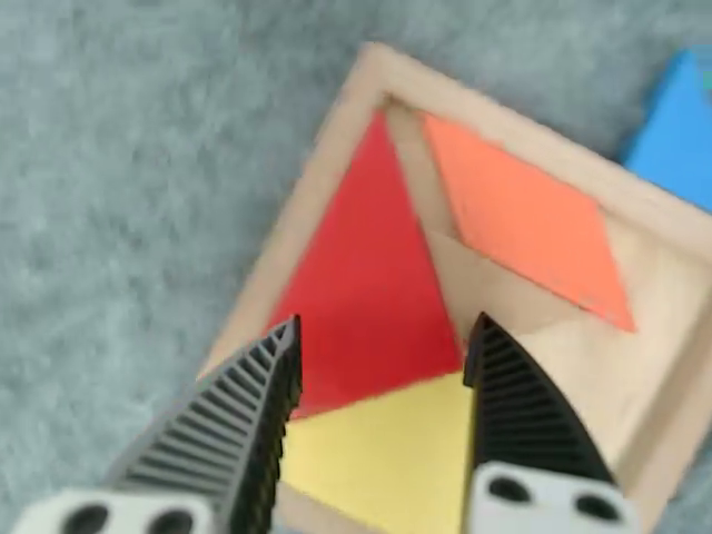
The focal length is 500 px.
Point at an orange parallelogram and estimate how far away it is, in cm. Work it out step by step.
Pixel: (523, 223)
Endpoints: (505, 266), (553, 178)
Size in pixels = √((553 − 505)² + (266 − 178)²) = 100 px
Physical size ≈ 2.3 cm
Distance = focal length × physical size ÷ size in pixels = 500 × 2.3 ÷ 100 = 11.5 cm
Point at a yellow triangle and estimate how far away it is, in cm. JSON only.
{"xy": [378, 456], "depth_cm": 12.5}
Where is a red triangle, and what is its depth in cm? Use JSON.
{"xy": [362, 289], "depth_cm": 11.9}
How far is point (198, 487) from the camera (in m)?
0.077
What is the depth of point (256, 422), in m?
0.089
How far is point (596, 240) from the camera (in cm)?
11.7
